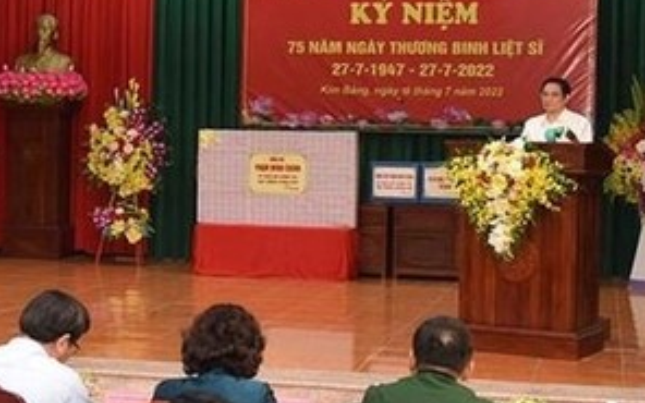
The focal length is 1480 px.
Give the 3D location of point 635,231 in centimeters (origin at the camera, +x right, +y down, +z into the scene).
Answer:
(238, 23, 1130)

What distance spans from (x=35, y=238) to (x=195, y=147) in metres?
1.49

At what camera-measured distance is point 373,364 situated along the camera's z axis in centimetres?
652

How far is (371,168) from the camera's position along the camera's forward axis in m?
11.4

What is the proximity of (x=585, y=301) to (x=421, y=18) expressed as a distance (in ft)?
16.6

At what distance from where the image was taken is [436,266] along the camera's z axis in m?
10.9

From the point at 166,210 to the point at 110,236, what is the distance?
2.68ft

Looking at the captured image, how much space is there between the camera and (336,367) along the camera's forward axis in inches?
252

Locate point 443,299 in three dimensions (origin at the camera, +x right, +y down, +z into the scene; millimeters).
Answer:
(776, 630, 9497)

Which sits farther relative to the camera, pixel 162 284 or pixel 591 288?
pixel 162 284

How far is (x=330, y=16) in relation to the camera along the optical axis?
11616 millimetres

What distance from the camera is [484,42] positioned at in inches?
444

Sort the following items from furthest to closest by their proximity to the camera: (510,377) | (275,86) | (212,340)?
(275,86), (510,377), (212,340)

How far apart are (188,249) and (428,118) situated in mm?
2267

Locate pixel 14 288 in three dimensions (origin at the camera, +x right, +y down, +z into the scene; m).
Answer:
(-1.98, 0.56, 9.41)

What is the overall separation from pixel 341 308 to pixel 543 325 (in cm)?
212

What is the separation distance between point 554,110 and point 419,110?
3.77 m

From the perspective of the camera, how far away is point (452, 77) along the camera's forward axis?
447 inches

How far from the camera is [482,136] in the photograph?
37.1ft

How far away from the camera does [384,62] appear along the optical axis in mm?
11499

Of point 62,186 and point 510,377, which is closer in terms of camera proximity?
point 510,377

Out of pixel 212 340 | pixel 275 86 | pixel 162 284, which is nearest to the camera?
pixel 212 340

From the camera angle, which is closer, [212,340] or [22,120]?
[212,340]
